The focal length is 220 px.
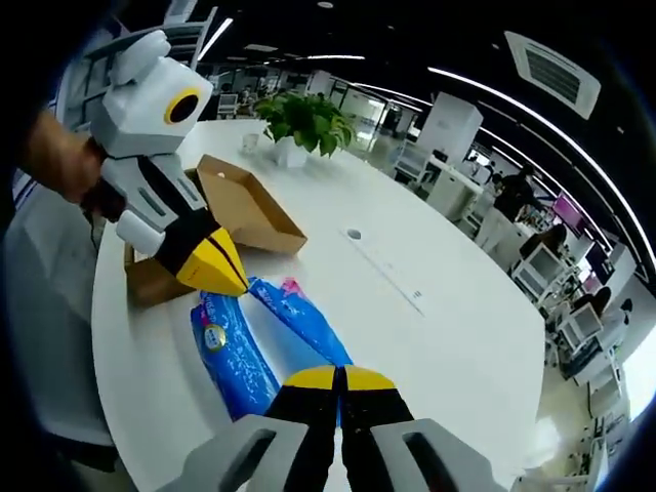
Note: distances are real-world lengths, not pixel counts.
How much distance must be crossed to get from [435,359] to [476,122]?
6.112 metres

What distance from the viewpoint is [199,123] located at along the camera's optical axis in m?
1.105

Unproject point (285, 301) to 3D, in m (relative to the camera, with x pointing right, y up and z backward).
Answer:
(-0.037, -0.027, -0.149)

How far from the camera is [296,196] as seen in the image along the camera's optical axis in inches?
23.43

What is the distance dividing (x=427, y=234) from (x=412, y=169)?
8.968ft

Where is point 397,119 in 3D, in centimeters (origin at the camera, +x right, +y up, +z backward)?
(166.7, 401.9, -493.5)

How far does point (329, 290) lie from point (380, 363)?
15.3 centimetres

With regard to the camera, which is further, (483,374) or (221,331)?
(483,374)

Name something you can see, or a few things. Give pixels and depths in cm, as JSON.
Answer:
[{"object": "open shoe box", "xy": [240, 205], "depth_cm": 40.5}, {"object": "potted green plant", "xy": [302, 123], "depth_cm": 60.6}]

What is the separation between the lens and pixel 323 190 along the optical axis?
681 millimetres

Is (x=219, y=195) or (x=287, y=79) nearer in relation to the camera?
(x=219, y=195)

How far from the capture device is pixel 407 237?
62.0 centimetres

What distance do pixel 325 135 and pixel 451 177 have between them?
8.723 ft

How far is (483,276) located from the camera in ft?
2.038

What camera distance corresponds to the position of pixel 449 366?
1.071 feet

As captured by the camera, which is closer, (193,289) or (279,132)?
(193,289)

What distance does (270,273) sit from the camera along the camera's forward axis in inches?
14.37

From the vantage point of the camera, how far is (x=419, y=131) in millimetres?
4595
